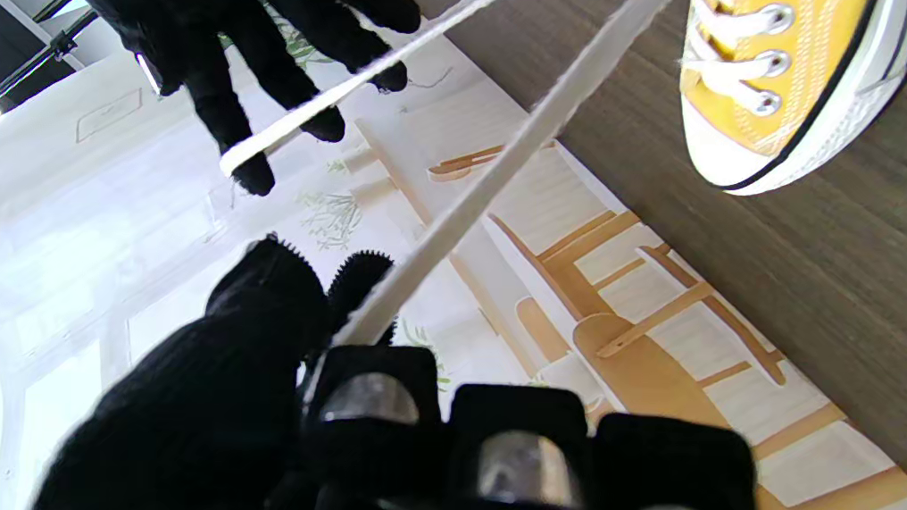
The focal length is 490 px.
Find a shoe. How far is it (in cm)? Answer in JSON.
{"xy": [808, 11], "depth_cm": 15.7}
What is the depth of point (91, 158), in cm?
70.8
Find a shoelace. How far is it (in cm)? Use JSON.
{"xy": [717, 27], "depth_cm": 18.4}
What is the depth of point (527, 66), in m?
0.480
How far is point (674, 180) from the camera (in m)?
0.353
